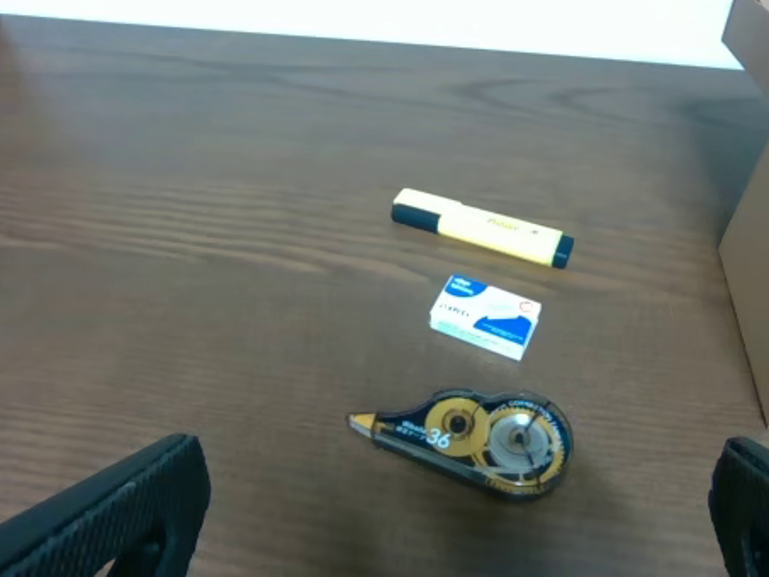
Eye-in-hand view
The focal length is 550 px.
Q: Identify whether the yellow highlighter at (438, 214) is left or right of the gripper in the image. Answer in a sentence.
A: To bring the tool in line with the yellow highlighter, nudge it left.
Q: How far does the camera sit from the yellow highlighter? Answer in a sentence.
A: In this image, the depth of the yellow highlighter is roughly 34.8 centimetres.
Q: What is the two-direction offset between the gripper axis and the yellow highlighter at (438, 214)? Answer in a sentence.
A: The sideways and vertical offset from the gripper's axis to the yellow highlighter at (438, 214) is 1.1 centimetres left and 4.8 centimetres down.
